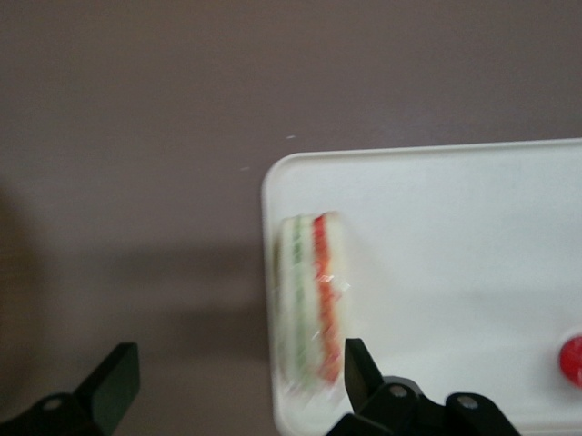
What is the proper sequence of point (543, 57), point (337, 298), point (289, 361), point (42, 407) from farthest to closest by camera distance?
point (543, 57) > point (337, 298) > point (289, 361) > point (42, 407)

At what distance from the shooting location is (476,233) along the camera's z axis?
0.324 metres

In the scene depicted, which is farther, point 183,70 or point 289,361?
point 183,70

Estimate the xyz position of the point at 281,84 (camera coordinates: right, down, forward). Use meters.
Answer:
(-0.011, -0.127, 0.323)

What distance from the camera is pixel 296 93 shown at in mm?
323

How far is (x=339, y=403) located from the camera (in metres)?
0.331

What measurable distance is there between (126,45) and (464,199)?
13.47 inches

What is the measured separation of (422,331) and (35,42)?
44.8 centimetres

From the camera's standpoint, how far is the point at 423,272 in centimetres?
32.6

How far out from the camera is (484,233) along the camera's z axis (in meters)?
0.324

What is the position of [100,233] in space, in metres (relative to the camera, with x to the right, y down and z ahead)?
(-0.181, 0.011, 0.330)

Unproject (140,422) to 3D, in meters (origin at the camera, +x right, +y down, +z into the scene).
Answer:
(-0.147, 0.192, 0.336)

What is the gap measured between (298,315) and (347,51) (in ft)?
0.782

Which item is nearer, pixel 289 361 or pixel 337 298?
pixel 289 361

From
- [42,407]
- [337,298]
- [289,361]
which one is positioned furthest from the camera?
[337,298]

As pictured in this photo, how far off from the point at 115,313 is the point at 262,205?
0.567 feet

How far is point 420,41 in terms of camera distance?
320 millimetres

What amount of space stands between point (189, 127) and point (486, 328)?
33.4 cm

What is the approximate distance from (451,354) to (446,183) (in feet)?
0.526

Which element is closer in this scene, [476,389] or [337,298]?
[337,298]

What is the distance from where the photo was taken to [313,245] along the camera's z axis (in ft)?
0.989

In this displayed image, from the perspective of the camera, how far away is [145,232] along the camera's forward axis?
33.0 cm

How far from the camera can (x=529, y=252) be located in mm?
324
